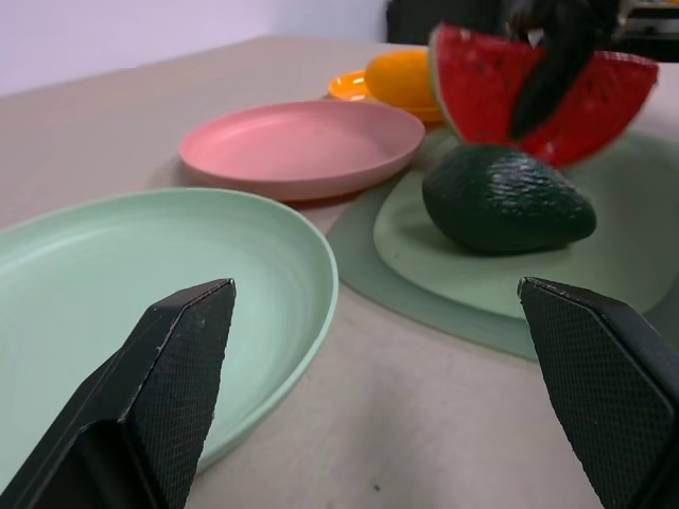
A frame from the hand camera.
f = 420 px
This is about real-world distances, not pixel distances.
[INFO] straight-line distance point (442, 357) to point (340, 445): 58 mm.
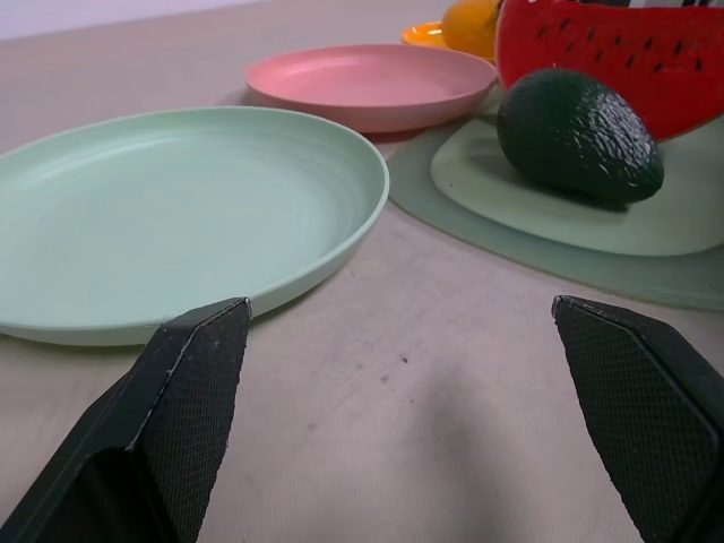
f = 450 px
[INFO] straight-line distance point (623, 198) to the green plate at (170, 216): 214 mm.
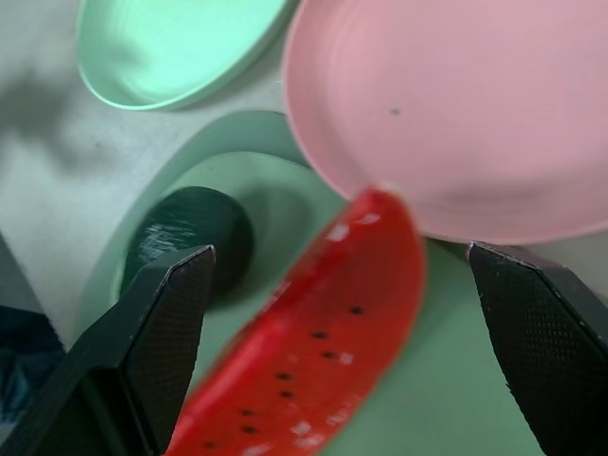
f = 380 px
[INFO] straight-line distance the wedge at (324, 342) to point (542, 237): 88 mm.
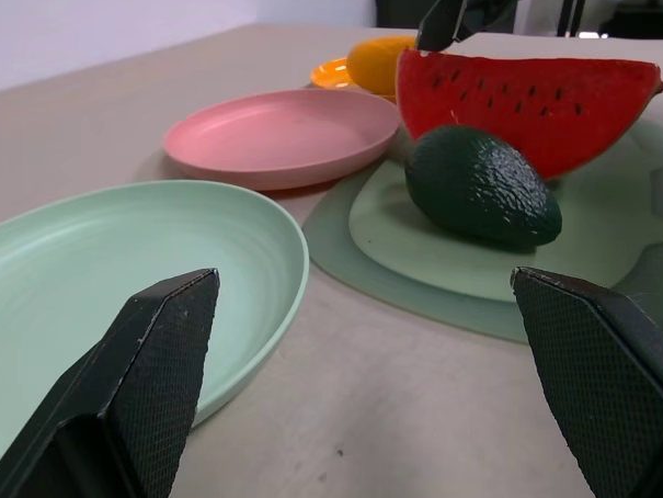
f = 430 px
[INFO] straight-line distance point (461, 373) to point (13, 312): 209 mm.
